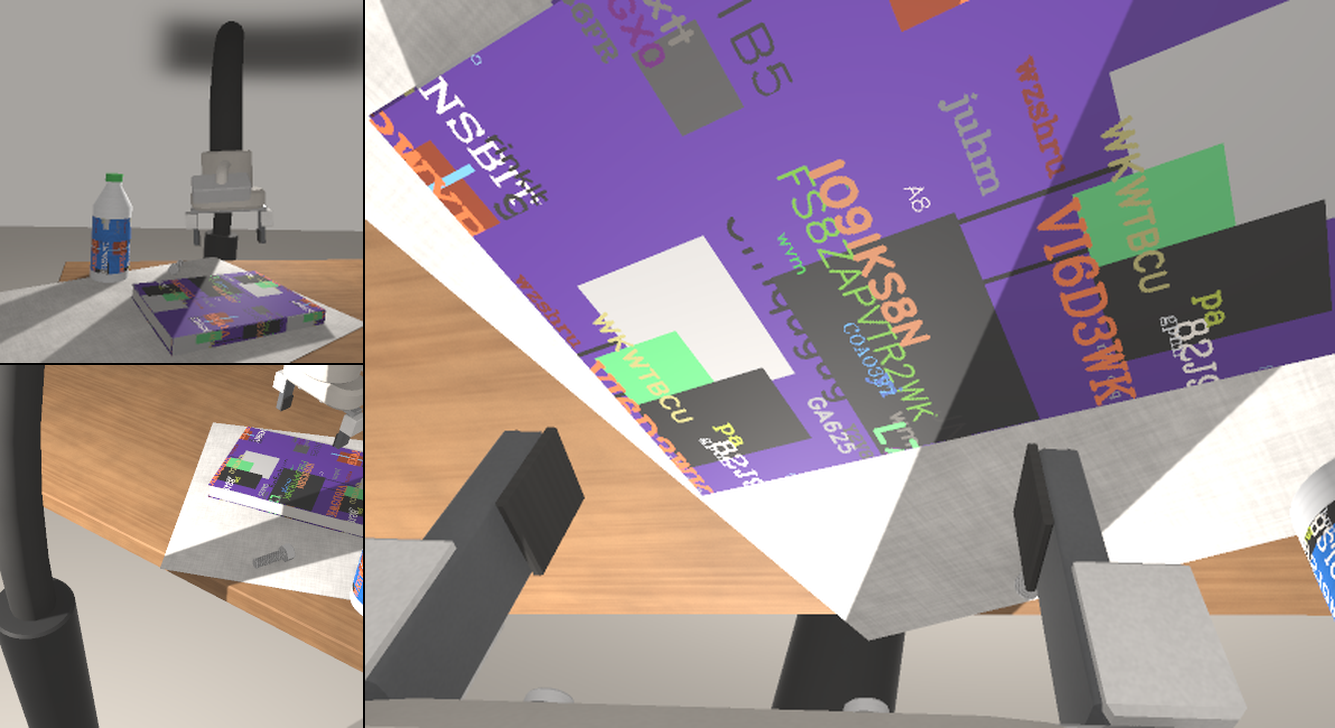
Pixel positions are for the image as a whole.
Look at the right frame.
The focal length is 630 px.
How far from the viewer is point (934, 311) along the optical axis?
7.39 inches

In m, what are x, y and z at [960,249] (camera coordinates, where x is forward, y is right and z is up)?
(0.174, 0.031, 0.032)

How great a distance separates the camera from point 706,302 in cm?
20.2

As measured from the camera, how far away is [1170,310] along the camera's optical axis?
0.172 metres

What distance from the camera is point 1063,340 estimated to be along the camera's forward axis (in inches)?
7.28

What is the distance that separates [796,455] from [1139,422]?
12.7 cm

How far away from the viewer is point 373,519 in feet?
1.203

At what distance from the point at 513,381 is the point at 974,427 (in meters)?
0.193

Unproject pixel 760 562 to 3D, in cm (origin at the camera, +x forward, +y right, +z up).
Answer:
(32.6, -4.5, -10.1)

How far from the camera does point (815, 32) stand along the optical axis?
14.7 cm

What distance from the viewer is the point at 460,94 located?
176 mm

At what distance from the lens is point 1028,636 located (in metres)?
1.985

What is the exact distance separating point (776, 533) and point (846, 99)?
213 mm

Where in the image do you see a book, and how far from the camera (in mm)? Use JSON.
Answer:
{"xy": [911, 206], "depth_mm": 169}

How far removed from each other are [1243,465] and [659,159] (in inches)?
8.89
